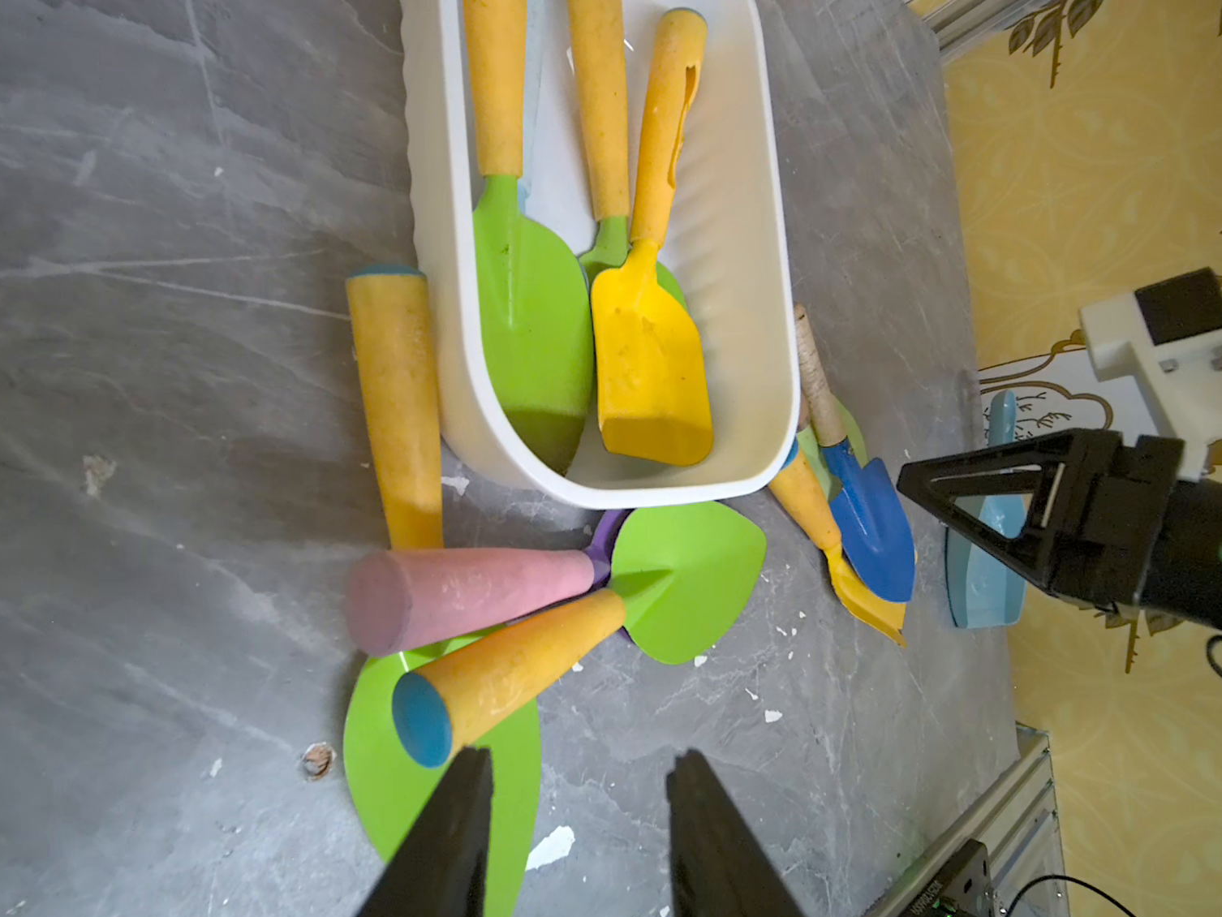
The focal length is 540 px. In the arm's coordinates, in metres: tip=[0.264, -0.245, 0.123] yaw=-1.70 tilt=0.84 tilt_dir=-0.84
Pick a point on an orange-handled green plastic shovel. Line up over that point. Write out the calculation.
Orange-handled green plastic shovel: pixel (510, 666)
Going straight down, the gripper lands at: (422, 697)
Gap right in the image ≈ 0.029 m
Gap up in the image ≈ 0.005 m
Image right, in the arm's axes = (cos(yaw), sin(yaw)) = (cos(-1.70), sin(-1.70)) = (-0.129, -0.992)
Image up, in the arm's axes = (-sin(yaw), cos(yaw)) = (0.992, -0.129)
Move = gap right × image right + gap up × image up = 0.029 × (-0.129, -0.992) + 0.005 × (0.992, -0.129) = (0.001, -0.029) m
New position = tip + move = (0.264, -0.245) + (0.001, -0.029) = (0.265, -0.274) m
Length of the move = √(0.001² + (-0.029)²) = 0.029 m
Lined up to begin with (within 0.02 m)? 0.029 ≥ 0.02, so no
